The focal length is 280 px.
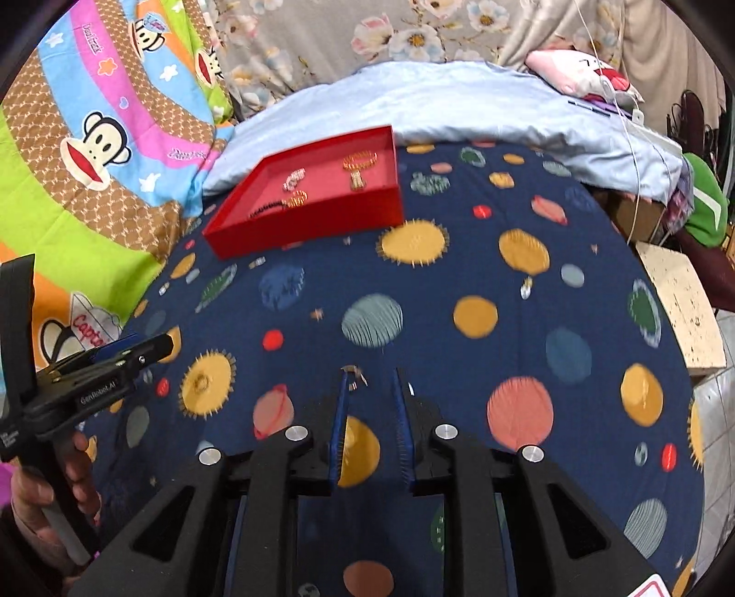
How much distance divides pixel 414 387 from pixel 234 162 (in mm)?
591

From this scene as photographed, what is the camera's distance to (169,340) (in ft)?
0.613

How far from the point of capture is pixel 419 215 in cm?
29.6

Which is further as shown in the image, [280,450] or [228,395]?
[228,395]

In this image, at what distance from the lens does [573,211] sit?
0.257 metres

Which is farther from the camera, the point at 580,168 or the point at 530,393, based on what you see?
the point at 580,168

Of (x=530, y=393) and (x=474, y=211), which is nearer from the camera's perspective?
(x=530, y=393)

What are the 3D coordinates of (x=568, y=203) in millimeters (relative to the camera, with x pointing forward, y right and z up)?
(267, 244, 129)

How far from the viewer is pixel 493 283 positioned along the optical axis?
8.67 inches

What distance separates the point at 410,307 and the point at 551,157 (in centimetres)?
38.9

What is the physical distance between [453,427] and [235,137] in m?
0.991

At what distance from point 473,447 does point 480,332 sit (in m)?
0.135

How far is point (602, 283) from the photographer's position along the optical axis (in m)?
0.192

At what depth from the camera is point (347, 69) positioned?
87.2cm

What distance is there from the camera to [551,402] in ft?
0.495

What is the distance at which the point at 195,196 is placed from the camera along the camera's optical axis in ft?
1.571

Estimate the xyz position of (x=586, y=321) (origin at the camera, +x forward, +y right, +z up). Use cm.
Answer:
(17.6, 17.2, -1.0)

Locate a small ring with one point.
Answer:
(353, 373)
